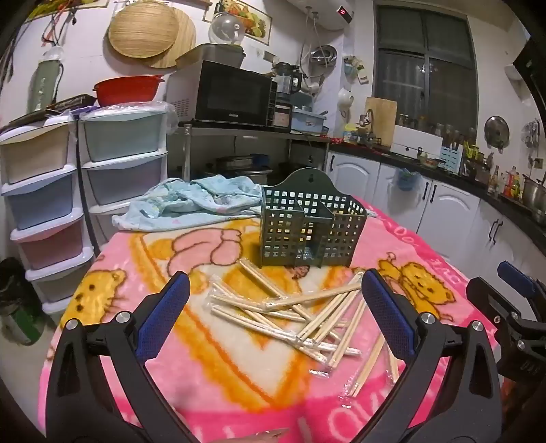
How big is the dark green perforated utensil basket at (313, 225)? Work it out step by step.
Real size ≈ 17.6 cm
Edges: (312, 168), (312, 265)
Size in pixels = 265 − 168 = 97 px
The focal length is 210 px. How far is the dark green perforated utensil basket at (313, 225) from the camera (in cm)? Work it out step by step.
Depth = focal length × real size / size in pixels = 210 × 17.6 / 97 = 38.1 cm
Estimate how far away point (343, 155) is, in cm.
150.9
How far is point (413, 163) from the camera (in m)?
1.214
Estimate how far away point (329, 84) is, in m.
1.627
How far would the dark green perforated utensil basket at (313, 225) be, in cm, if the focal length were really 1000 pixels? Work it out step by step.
Depth = focal length × real size / size in pixels = 1000 × 17.6 / 97 = 181.4 cm
